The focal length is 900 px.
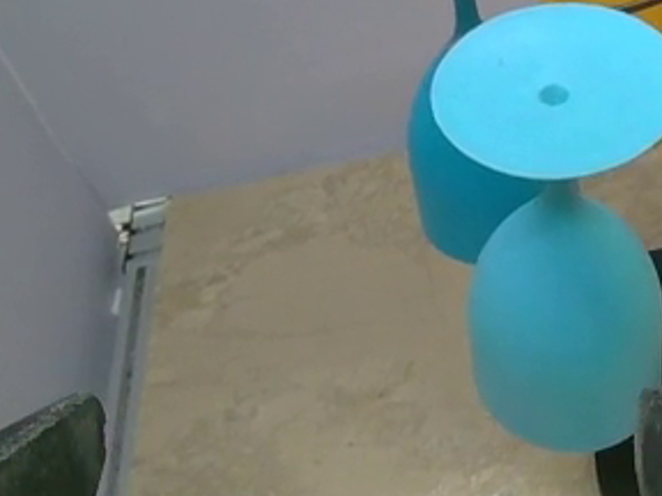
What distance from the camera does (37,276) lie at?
0.69 m

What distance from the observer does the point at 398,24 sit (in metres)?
0.71

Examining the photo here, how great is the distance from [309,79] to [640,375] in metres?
0.47

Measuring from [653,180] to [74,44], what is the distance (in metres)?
0.46

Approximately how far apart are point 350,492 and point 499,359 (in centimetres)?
27.6

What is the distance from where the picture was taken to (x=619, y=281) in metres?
0.31

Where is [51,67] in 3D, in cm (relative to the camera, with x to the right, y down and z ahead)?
(-22.0, -14.3, 73.1)

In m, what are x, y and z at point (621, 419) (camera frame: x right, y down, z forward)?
(0.116, 0.068, 0.346)

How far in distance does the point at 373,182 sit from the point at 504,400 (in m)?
0.43

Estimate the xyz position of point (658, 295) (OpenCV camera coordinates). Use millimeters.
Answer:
(127, 18, 335)

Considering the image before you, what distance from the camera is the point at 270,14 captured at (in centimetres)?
70.1

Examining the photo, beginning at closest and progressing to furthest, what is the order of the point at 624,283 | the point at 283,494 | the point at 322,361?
the point at 624,283 < the point at 283,494 < the point at 322,361

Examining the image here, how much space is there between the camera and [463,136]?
25.9 centimetres

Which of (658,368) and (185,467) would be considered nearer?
(658,368)

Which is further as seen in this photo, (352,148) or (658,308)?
(352,148)

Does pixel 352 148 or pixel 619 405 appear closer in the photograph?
pixel 619 405

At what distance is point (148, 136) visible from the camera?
2.563ft

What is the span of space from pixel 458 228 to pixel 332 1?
0.33m

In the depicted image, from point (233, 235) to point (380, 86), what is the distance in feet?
0.58

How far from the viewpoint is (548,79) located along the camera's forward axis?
27.0 cm

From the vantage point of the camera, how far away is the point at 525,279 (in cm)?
31.2

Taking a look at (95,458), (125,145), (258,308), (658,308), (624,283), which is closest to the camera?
(95,458)

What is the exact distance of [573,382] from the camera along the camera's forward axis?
324 millimetres
